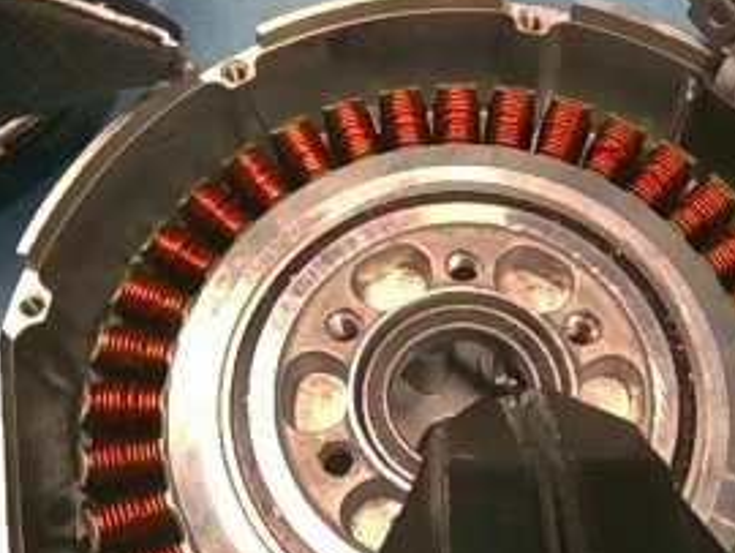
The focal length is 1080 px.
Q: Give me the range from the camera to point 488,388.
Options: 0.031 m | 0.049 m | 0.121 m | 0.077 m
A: 0.121 m
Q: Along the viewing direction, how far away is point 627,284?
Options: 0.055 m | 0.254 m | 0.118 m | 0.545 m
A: 0.118 m
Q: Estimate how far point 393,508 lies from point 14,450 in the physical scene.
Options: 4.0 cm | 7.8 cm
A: 4.0 cm
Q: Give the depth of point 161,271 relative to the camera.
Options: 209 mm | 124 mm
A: 124 mm
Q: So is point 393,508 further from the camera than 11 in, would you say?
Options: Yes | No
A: No
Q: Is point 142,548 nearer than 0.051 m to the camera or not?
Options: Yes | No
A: No
